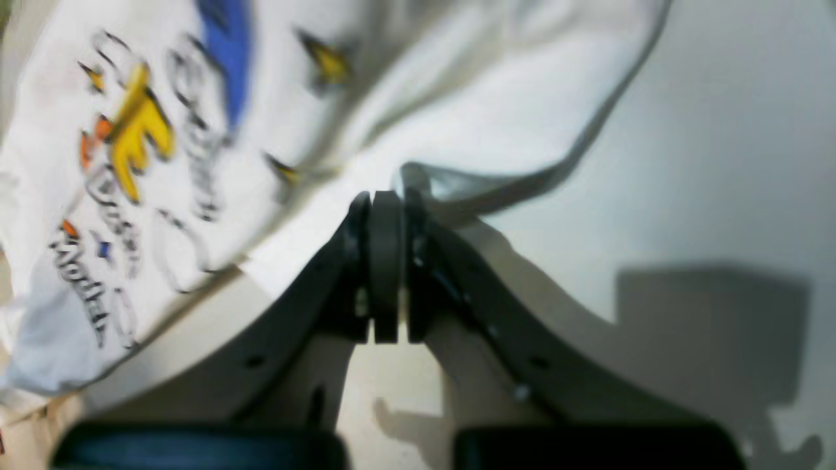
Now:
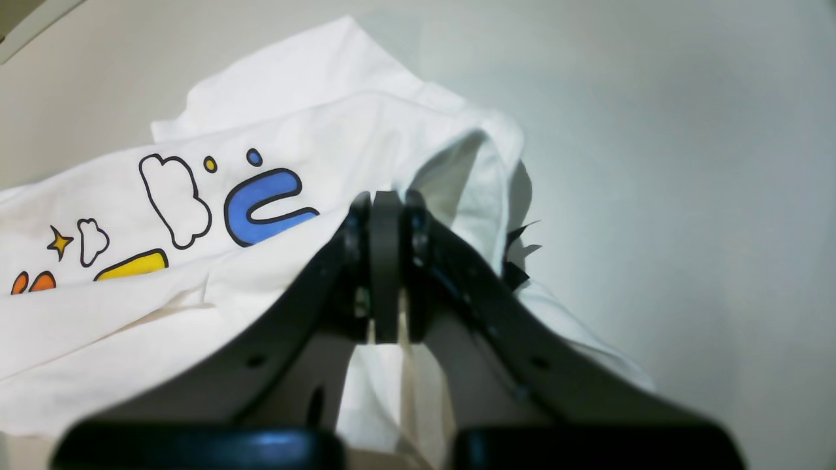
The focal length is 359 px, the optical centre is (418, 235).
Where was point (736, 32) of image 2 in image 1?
out of view
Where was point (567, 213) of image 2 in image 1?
out of view
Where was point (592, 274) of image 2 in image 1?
out of view
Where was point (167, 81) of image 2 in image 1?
out of view
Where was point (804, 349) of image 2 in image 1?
out of view
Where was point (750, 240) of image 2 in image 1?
out of view
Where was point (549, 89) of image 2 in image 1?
out of view
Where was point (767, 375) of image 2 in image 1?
out of view
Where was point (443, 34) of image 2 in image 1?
out of view
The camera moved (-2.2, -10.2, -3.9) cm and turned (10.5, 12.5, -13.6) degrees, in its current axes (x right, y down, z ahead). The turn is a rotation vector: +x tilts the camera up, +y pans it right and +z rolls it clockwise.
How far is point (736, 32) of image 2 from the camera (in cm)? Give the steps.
Match in image 1: out of view, so can't triangulate
Depth by eye ≈ 18.2 cm
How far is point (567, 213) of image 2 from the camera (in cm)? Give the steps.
Match in image 1: out of view, so can't triangulate
Depth by eye ≈ 18.3 cm
